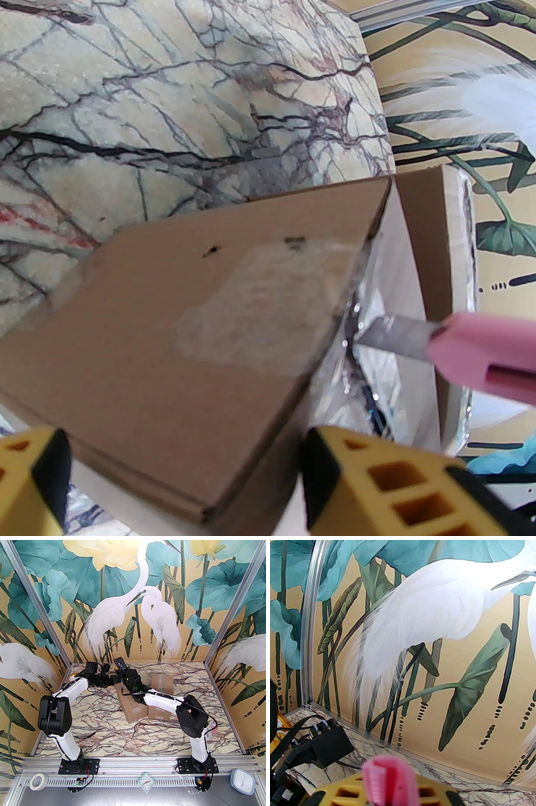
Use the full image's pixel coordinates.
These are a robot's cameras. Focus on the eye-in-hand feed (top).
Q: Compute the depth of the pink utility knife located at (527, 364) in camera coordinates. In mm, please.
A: ~70mm
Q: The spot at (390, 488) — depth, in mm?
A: ~80mm
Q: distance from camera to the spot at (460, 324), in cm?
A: ~8.2cm
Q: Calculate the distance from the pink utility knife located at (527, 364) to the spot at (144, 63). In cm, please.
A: ~28.4cm
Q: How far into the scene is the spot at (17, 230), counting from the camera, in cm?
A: ~18.8cm
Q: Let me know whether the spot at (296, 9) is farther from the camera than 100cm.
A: No
